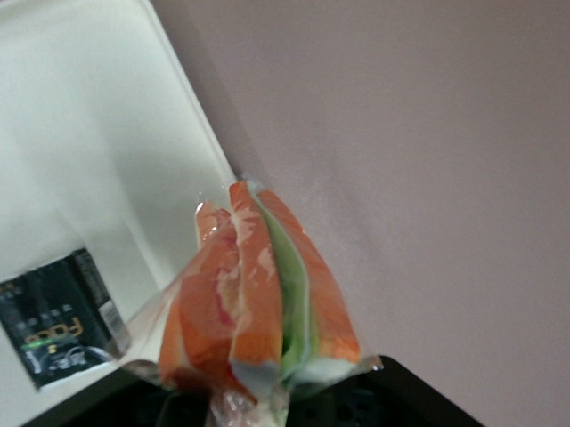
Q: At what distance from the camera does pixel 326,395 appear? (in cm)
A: Depth: 8.8 centimetres.
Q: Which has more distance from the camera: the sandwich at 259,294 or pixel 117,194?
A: Pixel 117,194.
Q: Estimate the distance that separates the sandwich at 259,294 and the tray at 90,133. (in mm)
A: approx 193 millimetres
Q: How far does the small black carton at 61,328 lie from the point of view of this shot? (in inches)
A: Roughly 8.0 inches from the viewpoint.
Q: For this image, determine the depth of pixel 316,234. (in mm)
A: Somewhere near 249 millimetres.
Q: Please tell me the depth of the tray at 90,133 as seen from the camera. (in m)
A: The tray at 90,133 sits about 0.222 metres away.
